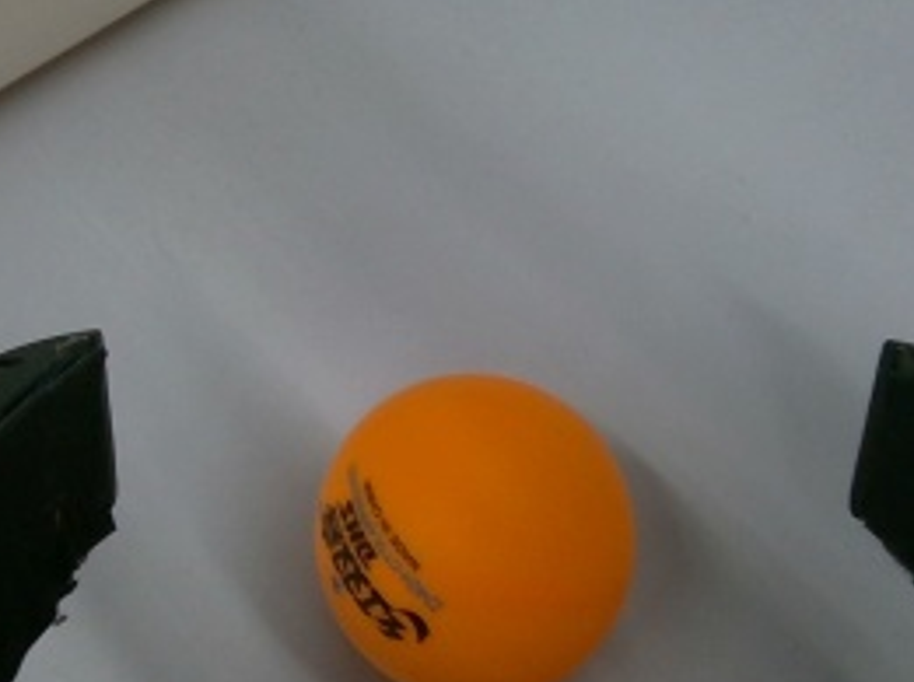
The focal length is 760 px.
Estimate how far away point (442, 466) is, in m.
0.086
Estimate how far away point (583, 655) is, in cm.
9.0
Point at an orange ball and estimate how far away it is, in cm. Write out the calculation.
Position in the image: (474, 536)
Endpoints: (362, 426), (587, 651)
Size in pixels = sqrt((587 - 362)^2 + (651 - 426)^2) = 318 px
Actual size: about 3.7 cm
Distance from the camera = focal length * actual size / size in pixels = 760 * 3.7 / 318 = 8.8 cm
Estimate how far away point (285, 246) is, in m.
0.143
